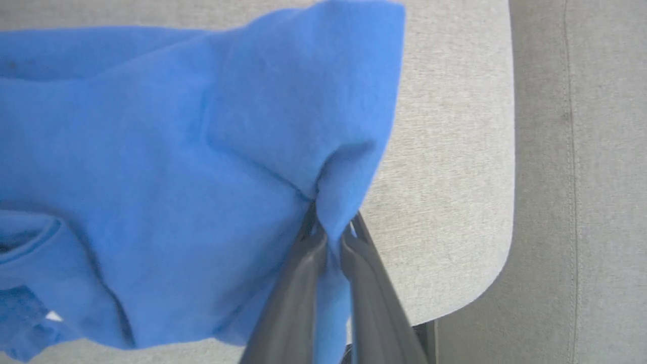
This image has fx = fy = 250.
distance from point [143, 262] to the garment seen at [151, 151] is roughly 1.8 inches
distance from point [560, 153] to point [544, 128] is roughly 1.6 inches
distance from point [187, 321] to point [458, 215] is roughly 7.2 inches
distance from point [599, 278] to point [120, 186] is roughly 19.3 inches
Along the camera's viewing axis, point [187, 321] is 4.4 inches out.
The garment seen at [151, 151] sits 3.7 inches from the camera.
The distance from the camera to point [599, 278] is 11.9 inches.
